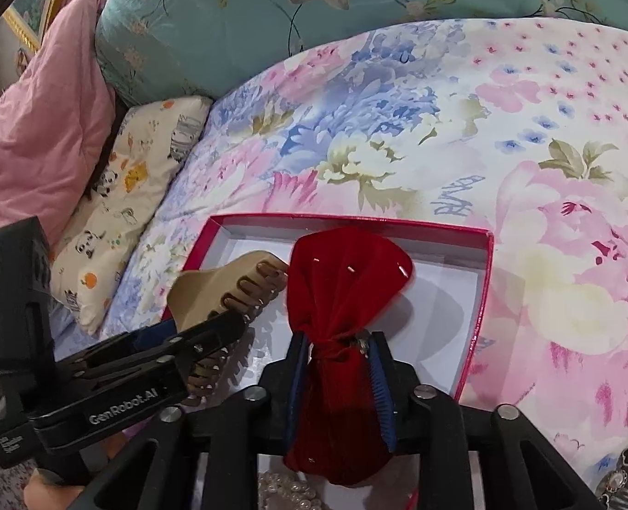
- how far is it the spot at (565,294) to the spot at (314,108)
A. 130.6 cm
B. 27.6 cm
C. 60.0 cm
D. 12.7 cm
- B. 27.6 cm
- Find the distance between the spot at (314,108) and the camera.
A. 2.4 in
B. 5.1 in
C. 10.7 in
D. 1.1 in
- C. 10.7 in
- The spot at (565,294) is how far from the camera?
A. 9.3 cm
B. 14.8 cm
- A. 9.3 cm
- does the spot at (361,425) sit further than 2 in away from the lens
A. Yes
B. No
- A. Yes
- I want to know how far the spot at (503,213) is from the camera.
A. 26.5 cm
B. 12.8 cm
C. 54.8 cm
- B. 12.8 cm
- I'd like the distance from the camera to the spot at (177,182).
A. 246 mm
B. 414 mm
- B. 414 mm
